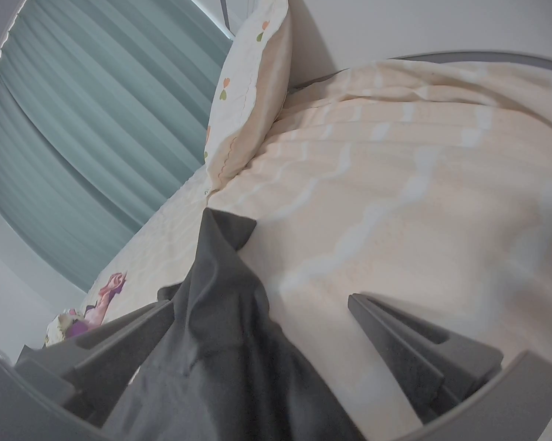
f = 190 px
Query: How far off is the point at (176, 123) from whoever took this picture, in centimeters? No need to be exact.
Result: 110 cm.
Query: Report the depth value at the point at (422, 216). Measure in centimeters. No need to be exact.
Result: 9 cm.
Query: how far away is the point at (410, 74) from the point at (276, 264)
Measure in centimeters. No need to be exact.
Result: 24 cm.
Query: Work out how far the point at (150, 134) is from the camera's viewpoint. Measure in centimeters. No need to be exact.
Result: 109 cm.
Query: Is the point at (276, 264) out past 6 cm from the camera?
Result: Yes.
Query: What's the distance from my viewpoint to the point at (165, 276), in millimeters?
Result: 258 mm.
